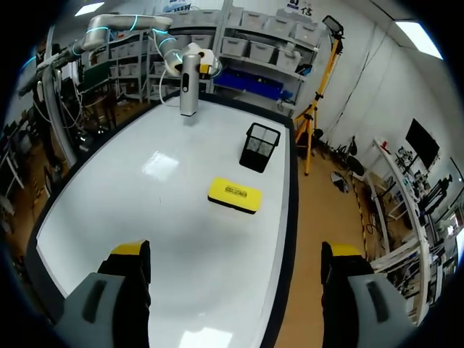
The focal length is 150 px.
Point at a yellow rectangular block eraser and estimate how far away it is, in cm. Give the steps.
Location: (228, 193)
Opposite edges: (210, 187), (259, 203)
Size in pixels = √((259 - 210)² + (203 - 187)²) = 52 px
Real size ≈ 10.6 cm
Depth = focal length · real size / size in pixels = 150 · 10.6 / 52 = 30.6 cm
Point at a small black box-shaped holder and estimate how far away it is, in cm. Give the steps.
Location: (251, 161)
Opposite edges: (245, 142), (272, 153)
Size in pixels = √((272 - 245)² + (153 - 142)²) = 29 px
Real size ≈ 7.0 cm
Depth = focal length · real size / size in pixels = 150 · 7.0 / 29 = 36.2 cm
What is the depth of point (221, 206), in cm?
31.8
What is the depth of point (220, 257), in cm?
24.5
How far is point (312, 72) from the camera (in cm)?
131.9
